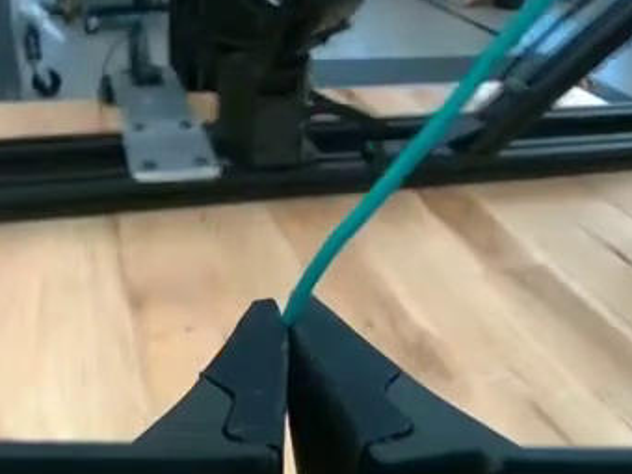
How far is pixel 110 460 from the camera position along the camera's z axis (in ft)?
0.11

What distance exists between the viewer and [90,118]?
0.44 metres

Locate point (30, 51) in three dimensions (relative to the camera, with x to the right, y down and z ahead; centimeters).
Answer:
(-101.8, -66.6, 200.7)

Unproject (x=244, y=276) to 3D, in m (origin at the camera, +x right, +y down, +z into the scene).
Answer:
(-0.038, 0.020, 0.307)

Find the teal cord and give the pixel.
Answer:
(316, 268)

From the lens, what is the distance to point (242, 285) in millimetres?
301

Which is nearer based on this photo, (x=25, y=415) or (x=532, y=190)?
(x=25, y=415)

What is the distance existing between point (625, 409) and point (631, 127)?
0.31 metres

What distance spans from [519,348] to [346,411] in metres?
0.24

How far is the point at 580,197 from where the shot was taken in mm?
419

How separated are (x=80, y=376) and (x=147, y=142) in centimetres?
17.4

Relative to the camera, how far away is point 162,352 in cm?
25.6

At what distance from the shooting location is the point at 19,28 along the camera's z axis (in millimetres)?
1790

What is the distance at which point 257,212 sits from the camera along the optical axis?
358mm

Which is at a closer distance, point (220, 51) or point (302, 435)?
point (302, 435)

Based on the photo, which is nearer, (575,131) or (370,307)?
(370,307)

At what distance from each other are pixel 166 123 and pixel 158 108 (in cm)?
2.6

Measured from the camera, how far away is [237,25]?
0.31 meters
